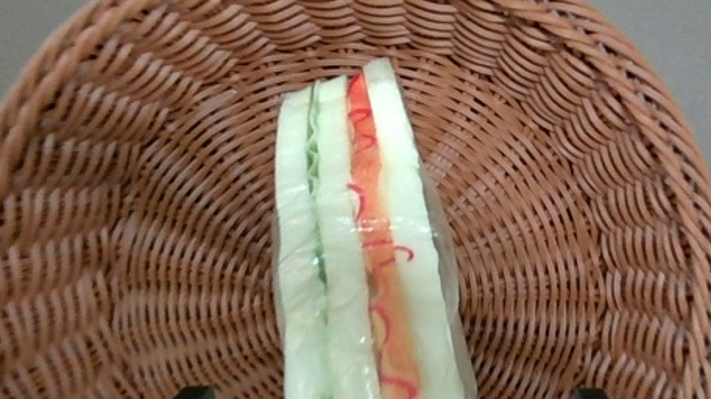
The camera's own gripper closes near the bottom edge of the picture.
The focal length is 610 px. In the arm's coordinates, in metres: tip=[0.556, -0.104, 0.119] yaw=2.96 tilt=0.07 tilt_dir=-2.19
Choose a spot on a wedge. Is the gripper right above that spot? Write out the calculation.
Wedge: at (364, 306)
Spot straight below the gripper: (399, 398)
Gap right in the picture: about -0.009 m
Gap up in the picture: about 0.024 m
Picture right, in the arm's axes = (cos(yaw), sin(yaw)) = (cos(2.96), sin(2.96)) = (-0.984, 0.181)
Picture up, in the arm's axes = (-sin(yaw), cos(yaw)) = (-0.181, -0.984)
Move = gap right * picture right + gap up * picture up = -0.009 * (-0.984, 0.181) + 0.024 * (-0.181, -0.984) = (0.005, -0.025) m
Goal = tip + move = (0.556, -0.104) + (0.005, -0.025) = (0.561, -0.129) m
Distance to move = sqrt(0.005^2 + (-0.025)^2) = 0.025 m
Lined up (within 0.02 m)? 0.025 >= 0.02, so no
